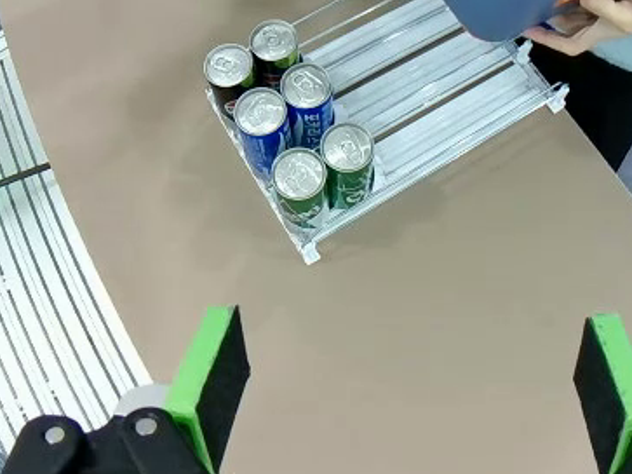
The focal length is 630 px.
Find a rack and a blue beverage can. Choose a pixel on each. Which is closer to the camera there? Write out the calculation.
Rack: at (427, 88), depth ≈ 77.6 cm
Blue beverage can: at (260, 108), depth ≈ 59.7 cm
Compare the depths: 59.7 < 77.6
Closer: blue beverage can
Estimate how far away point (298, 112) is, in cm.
61.0
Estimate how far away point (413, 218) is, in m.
0.714
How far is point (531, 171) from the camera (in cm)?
74.8
